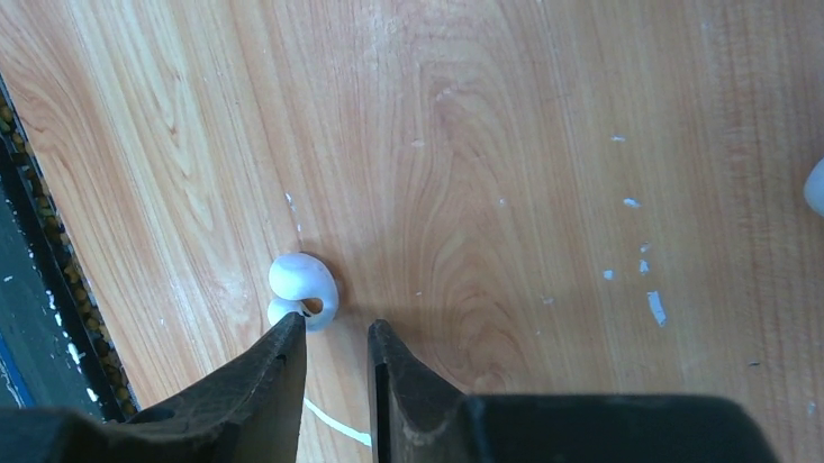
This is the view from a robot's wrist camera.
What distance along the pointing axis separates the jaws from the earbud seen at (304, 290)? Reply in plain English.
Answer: Depth-wise, along the approach, the earbud seen at (304, 290) lies in front of the fingers by 9 millimeters.
